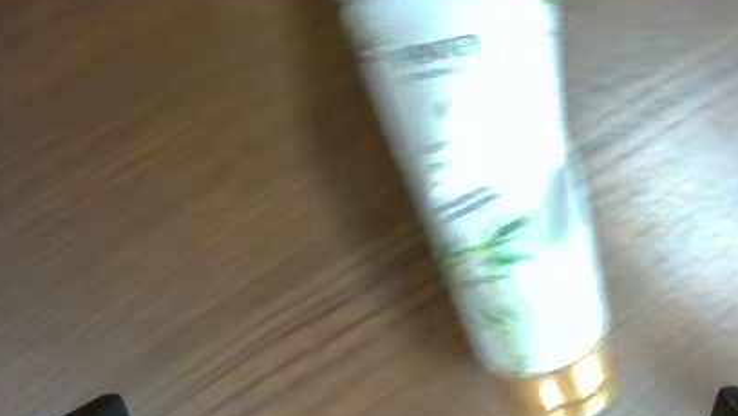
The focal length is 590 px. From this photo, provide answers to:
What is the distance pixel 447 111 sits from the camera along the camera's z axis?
0.177 meters

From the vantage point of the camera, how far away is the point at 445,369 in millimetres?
244

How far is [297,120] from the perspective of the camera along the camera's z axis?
0.657ft

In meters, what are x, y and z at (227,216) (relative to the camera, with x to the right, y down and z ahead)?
(-0.047, 0.003, 0.203)

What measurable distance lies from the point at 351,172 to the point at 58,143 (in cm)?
9.1

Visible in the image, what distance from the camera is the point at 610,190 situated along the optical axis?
239 millimetres

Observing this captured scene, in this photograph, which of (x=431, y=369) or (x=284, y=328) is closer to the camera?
(x=284, y=328)

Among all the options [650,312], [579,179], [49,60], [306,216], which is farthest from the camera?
[650,312]

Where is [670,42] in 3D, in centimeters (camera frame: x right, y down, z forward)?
(12.2, -6.7, 22.7)

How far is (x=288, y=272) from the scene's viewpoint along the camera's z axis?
0.704ft

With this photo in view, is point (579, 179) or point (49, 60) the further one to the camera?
point (579, 179)

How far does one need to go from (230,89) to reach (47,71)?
0.051 meters

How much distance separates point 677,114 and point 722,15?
0.044m

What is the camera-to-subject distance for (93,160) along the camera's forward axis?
0.189 m

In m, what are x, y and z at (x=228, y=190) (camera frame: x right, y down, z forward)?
(-0.046, -0.006, 0.201)

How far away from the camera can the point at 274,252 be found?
211 millimetres

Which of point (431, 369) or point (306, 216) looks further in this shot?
point (431, 369)

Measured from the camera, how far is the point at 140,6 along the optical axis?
180mm

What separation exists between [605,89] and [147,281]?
0.600 feet

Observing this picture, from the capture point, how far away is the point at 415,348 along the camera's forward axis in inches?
9.33

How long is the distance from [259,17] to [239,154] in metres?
0.044

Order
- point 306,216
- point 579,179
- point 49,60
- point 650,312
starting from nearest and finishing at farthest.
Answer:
point 49,60 < point 306,216 < point 579,179 < point 650,312

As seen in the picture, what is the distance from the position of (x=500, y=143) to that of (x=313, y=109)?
64 mm
